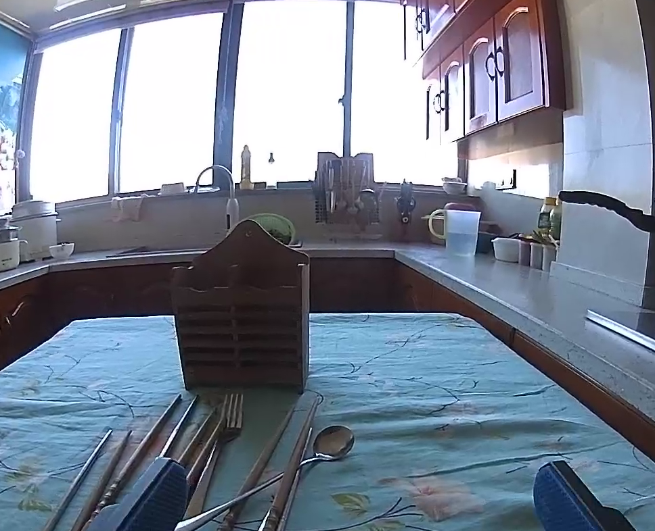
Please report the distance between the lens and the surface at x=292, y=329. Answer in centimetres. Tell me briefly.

About 43 centimeters from the camera.

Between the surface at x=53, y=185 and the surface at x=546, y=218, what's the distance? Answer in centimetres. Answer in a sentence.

It comes to 258 centimeters.

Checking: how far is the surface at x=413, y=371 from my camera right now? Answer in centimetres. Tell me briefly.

Looks like 49 centimeters.

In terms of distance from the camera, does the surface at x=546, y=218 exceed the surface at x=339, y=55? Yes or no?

no

